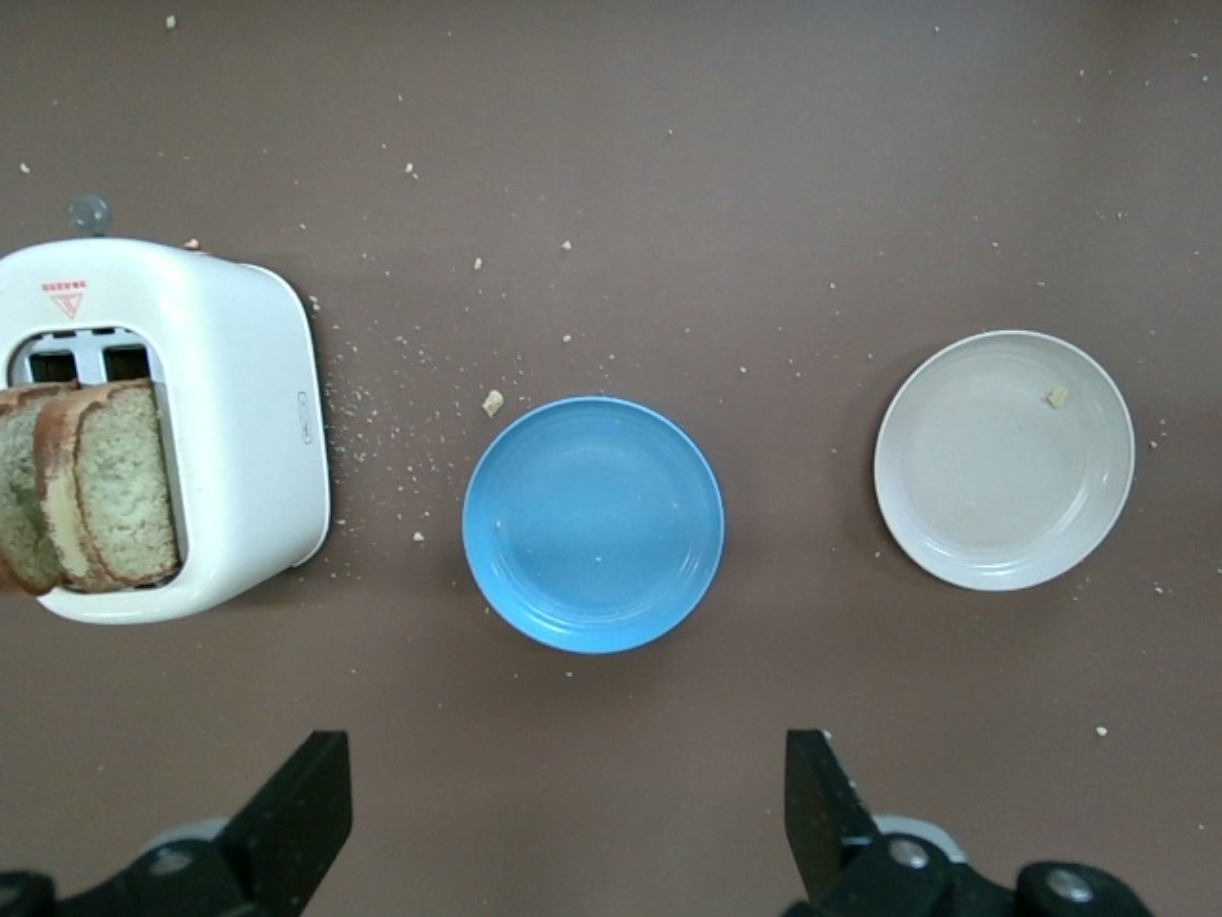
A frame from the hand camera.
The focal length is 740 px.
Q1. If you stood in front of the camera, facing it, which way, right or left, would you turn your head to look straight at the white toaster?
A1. Right.

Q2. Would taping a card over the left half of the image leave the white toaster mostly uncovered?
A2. No.

